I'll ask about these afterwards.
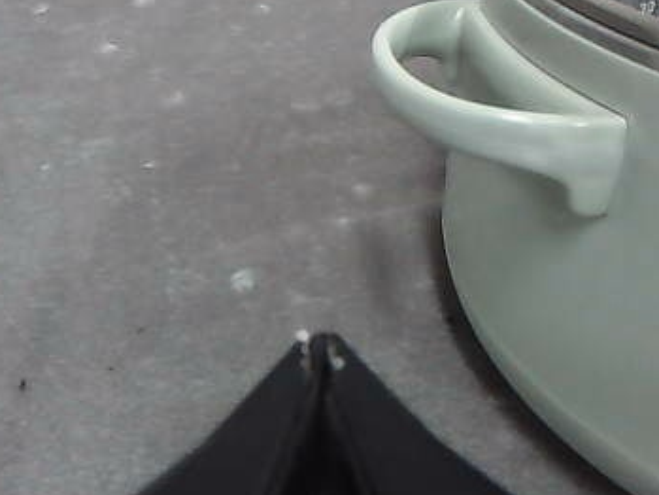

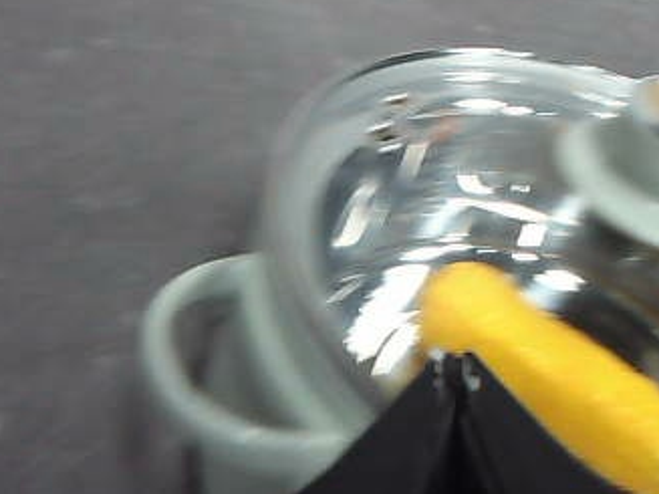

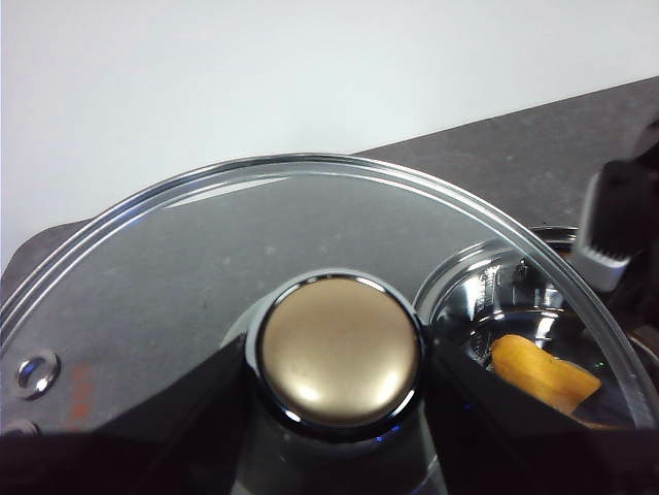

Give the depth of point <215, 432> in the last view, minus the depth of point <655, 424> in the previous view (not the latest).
-22.1 centimeters
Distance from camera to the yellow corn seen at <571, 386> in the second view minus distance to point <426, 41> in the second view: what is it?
Approx. -35.5 centimeters
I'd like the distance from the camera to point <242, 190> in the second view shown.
Approx. 50.4 centimeters
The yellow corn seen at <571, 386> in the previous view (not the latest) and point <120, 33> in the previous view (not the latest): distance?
Approx. 39.6 centimeters
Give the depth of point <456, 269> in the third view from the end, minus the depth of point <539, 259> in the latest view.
9.5 centimeters
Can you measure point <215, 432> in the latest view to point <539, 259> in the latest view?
Approx. 14.4 centimeters
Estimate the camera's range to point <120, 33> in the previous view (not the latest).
Approx. 59.8 centimeters
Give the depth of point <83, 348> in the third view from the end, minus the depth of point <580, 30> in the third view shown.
-47.5 centimeters
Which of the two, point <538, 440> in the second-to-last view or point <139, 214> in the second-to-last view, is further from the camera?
Point <139, 214> in the second-to-last view
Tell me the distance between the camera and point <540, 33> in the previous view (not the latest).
Approx. 73.5 centimeters
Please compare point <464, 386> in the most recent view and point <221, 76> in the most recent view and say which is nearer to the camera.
Point <464, 386> in the most recent view
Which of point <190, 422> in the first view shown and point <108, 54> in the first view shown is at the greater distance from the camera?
Point <108, 54> in the first view shown
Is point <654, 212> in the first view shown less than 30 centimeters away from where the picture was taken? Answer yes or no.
Yes
